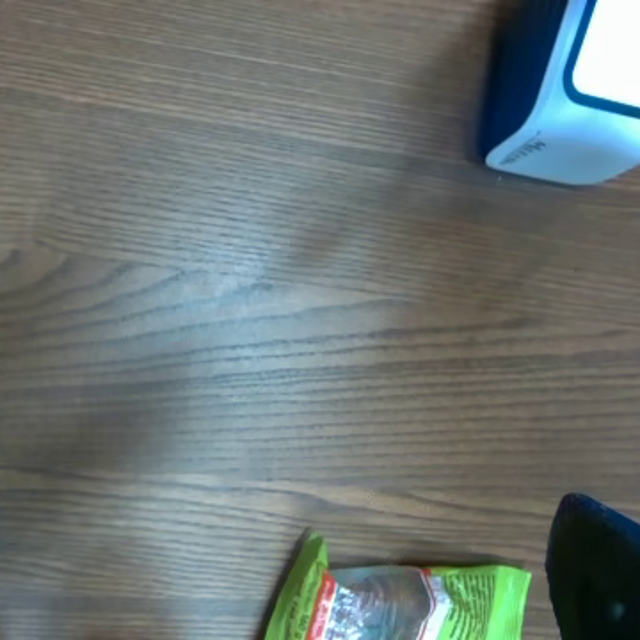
the packet offset from fingertips (inches) ... right 3.4, down 9.7, forward 6.9
